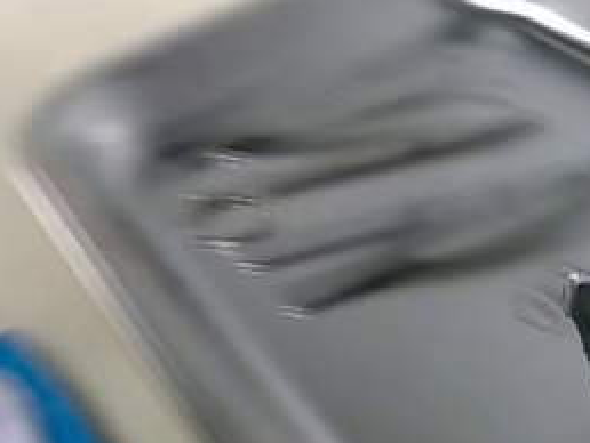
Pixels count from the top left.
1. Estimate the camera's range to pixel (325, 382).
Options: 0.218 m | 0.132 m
0.218 m
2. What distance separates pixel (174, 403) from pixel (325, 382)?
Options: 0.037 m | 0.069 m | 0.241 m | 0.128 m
0.037 m
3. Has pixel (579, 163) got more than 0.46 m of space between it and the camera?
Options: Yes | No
No
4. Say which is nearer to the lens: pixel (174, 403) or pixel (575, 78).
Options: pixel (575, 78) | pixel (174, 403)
pixel (174, 403)
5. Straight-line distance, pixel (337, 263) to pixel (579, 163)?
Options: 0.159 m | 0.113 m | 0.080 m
0.080 m
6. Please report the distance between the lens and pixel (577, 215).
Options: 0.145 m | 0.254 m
0.254 m
